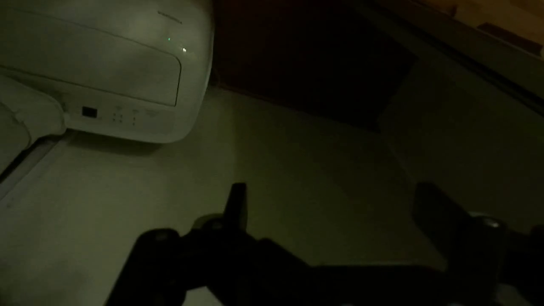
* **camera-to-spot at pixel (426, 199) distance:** 14.9 cm
